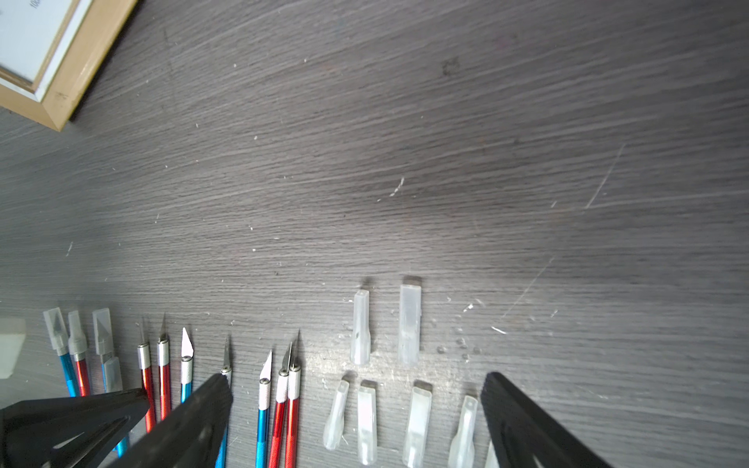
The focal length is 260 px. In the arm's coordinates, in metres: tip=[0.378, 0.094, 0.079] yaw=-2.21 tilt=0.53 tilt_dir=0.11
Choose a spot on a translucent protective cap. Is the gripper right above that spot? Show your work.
Translucent protective cap: pixel (334, 426)
Where the gripper would land: (402, 322)
Error right in the image ≈ -0.045 m
Error up in the image ≈ -0.076 m
Image right, in the arm's axes = (cos(yaw), sin(yaw)) = (cos(-2.21), sin(-2.21)) = (-0.597, -0.803)
Image up, in the arm's axes = (-sin(yaw), cos(yaw)) = (0.803, -0.597)
Move = error right · image right + error up · image up = -0.045 · (-0.597, -0.803) + (-0.076) · (0.803, -0.597) = (-0.034, 0.082) m
Goal = tip + move = (0.378, 0.094) + (-0.034, 0.082) = (0.344, 0.176) m
Distance to move = √((-0.034)² + 0.082²) = 0.089 m
Lined up (within 0.02 m)? 0.089 ≥ 0.02, so no
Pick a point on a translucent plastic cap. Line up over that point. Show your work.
Translucent plastic cap: pixel (360, 335)
Where the gripper would land: (402, 322)
Error right in the image ≈ -0.025 m
Error up in the image ≈ -0.011 m
Image right, in the arm's axes = (cos(yaw), sin(yaw)) = (cos(-2.21), sin(-2.21)) = (-0.597, -0.803)
Image up, in the arm's axes = (-sin(yaw), cos(yaw)) = (0.803, -0.597)
Move = error right · image right + error up · image up = -0.025 · (-0.597, -0.803) + (-0.011) · (0.803, -0.597) = (0.006, 0.027) m
Goal = tip + move = (0.378, 0.094) + (0.006, 0.027) = (0.384, 0.121) m
Distance to move = √(0.006² + 0.027²) = 0.028 m
Lined up before moving (within 0.02 m)? 0.028 ≥ 0.02, so no
